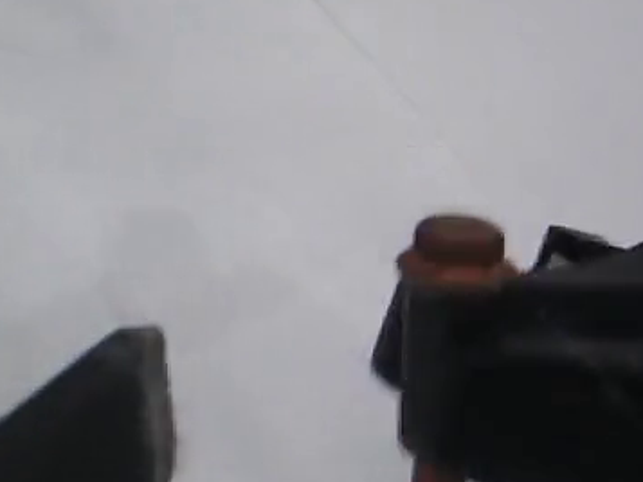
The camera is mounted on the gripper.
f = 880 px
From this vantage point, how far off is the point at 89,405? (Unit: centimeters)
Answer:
9.8 cm
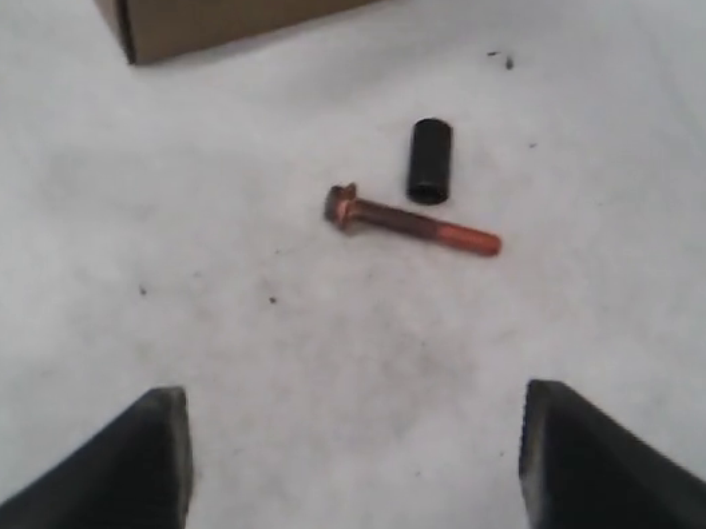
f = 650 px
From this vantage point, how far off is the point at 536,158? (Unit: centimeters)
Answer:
30.4 cm
